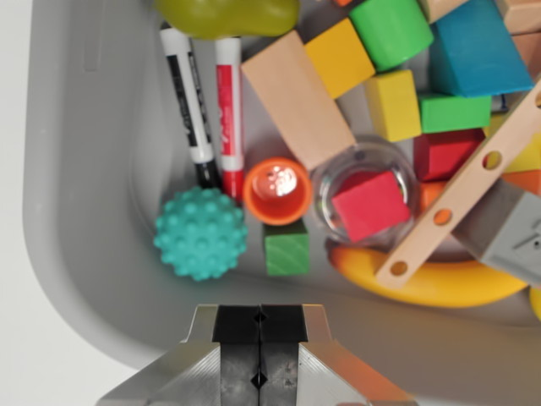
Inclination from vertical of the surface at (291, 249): 84°
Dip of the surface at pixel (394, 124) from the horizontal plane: 0°
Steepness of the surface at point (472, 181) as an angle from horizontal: 6°
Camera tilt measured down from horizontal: 71°
